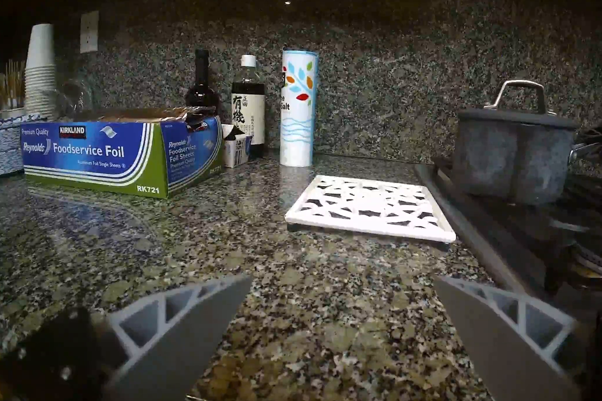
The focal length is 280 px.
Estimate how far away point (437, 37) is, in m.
0.585
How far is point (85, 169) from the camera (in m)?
0.342
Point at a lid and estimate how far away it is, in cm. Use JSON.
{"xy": [552, 121], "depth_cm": 27.8}
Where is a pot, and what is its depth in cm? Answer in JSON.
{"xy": [510, 155], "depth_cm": 31.0}
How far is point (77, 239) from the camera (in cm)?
23.6
